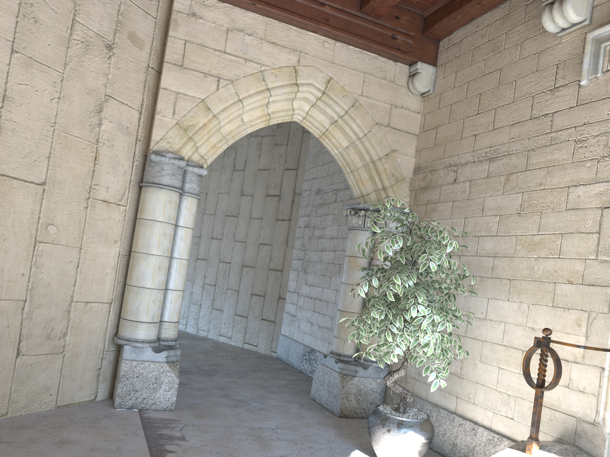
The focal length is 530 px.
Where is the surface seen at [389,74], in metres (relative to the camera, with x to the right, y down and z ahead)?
(0.70, -1.47, 4.35)

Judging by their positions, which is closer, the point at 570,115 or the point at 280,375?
the point at 570,115

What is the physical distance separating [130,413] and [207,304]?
421 cm

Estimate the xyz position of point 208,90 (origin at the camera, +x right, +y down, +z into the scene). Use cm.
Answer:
(-69, -117, 379)

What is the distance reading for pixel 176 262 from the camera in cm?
381

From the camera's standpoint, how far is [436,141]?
421 cm

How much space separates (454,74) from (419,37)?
0.47m

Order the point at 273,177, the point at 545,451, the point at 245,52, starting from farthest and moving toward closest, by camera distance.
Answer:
the point at 273,177
the point at 245,52
the point at 545,451

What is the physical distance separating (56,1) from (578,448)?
3.72 meters

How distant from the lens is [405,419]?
3102 millimetres

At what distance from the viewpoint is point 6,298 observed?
2.97 metres

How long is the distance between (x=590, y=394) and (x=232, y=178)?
5868 mm

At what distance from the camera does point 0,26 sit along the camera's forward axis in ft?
9.06

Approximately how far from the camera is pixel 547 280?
2.99 metres

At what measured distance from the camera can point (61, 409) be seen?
3.33 m

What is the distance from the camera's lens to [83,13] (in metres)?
3.20

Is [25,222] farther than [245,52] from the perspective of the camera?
No

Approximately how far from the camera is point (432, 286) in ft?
10.5

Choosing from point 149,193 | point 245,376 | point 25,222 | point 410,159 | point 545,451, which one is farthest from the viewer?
point 245,376

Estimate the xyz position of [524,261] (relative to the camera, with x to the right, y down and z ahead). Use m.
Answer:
(1.32, 0.05, 3.17)

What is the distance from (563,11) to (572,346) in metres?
1.88

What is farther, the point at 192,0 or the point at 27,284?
the point at 192,0

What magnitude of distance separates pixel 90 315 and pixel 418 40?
3285 millimetres
